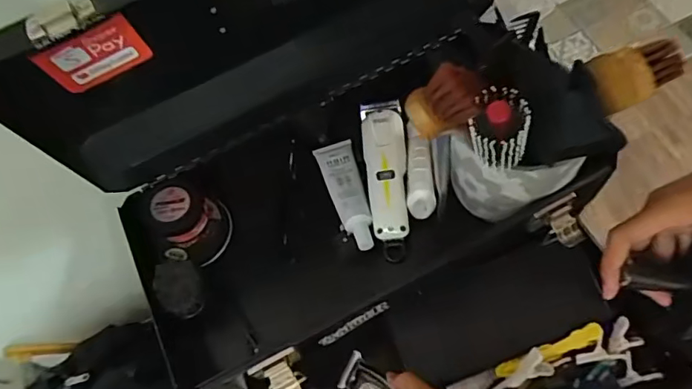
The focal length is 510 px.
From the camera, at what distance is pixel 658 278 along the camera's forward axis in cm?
41.2

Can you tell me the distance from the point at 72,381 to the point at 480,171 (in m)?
0.626

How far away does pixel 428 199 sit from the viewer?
0.506 metres

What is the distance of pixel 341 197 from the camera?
537mm

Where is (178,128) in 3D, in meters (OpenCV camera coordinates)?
(-0.173, -0.068, 0.530)

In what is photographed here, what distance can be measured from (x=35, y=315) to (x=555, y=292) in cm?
74.8

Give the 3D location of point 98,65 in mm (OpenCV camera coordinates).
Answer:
(-210, -109, 437)

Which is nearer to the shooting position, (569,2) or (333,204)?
(333,204)

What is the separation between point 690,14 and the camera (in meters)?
1.686

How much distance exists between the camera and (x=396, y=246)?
0.527 metres

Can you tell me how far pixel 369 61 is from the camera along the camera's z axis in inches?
22.19

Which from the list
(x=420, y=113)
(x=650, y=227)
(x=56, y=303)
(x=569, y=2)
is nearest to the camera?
(x=420, y=113)

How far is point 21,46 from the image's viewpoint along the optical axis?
0.329m

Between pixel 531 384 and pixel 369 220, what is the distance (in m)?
0.226

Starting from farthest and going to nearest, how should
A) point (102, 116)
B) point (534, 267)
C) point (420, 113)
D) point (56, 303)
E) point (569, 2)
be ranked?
point (569, 2) > point (56, 303) > point (534, 267) > point (102, 116) > point (420, 113)

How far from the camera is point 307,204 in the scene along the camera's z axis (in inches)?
22.18

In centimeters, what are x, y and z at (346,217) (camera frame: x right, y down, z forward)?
(0.0, 2.4, 52.6)

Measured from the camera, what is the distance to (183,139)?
535 mm

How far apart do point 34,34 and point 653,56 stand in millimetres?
377

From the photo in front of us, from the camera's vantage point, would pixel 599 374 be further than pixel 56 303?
No

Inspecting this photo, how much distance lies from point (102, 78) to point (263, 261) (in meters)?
0.248

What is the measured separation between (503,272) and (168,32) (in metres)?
0.402

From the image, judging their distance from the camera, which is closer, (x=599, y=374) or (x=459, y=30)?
(x=599, y=374)
